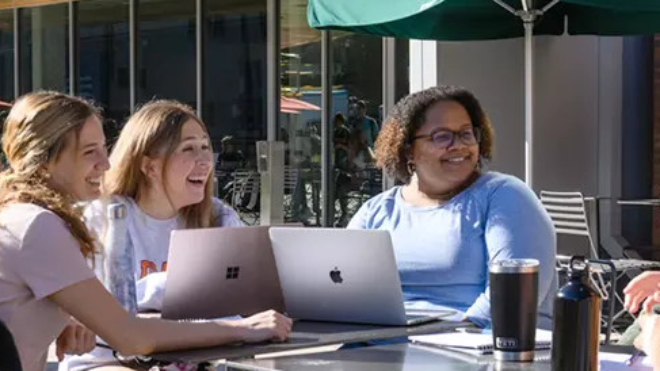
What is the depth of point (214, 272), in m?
4.320
